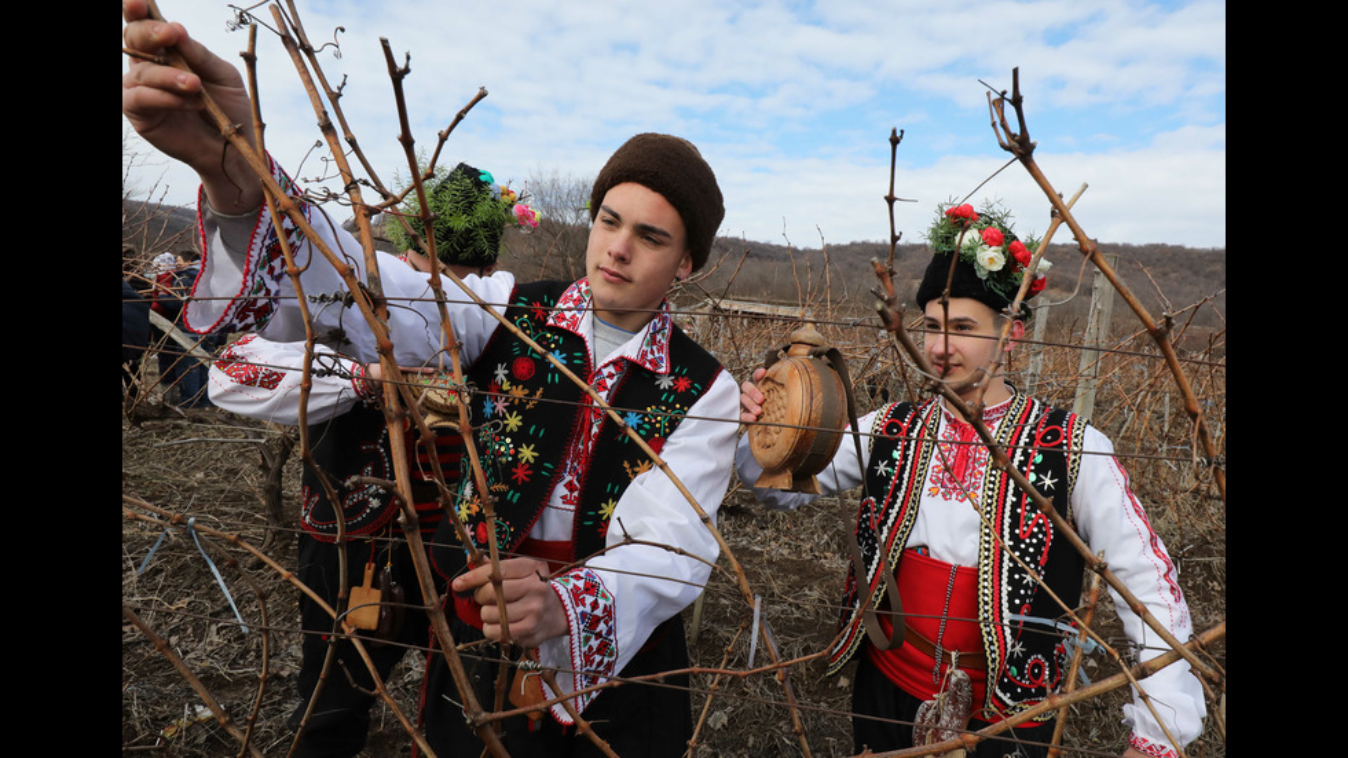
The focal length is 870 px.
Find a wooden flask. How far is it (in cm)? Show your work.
Location: (799, 414)
Edge pixels: (787, 489), (813, 326)
Size in the image = √((813 - 787)² + (489 - 326)²) = 165 px
Physical size ≈ 19.8 cm
Distance from the camera = focal length × physical size / size in the image = 870 × 19.8 / 165 = 104.4 cm
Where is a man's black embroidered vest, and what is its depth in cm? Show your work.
Location: (1013, 528)
Edge pixels: (938, 402), (1046, 716)
Size in the image = √((1046 - 938)² + (716 - 402)²) = 332 px
Physical size ≈ 50.2 cm
Distance from the camera = focal length × physical size / size in the image = 870 × 50.2 / 332 = 131.5 cm
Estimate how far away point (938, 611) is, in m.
1.341
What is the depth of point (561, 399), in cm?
117.8
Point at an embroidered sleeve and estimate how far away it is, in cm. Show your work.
Location: (240, 268)
Edge pixels: (215, 332), (279, 167)
Size in the image = √((279 - 215)² + (332 - 167)²) = 177 px
Physical size ≈ 19.0 cm
Distance from the camera = focal length × physical size / size in the image = 870 × 19.0 / 177 = 93.4 cm
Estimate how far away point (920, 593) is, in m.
1.348
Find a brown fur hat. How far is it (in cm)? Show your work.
Location: (670, 182)
Edge pixels: (618, 149), (720, 222)
Size in the image = √((720 - 618)² + (222 - 149)²) = 125 px
Physical size ≈ 17.1 cm
Distance from the camera = focal length × physical size / size in the image = 870 × 17.1 / 125 = 119.0 cm
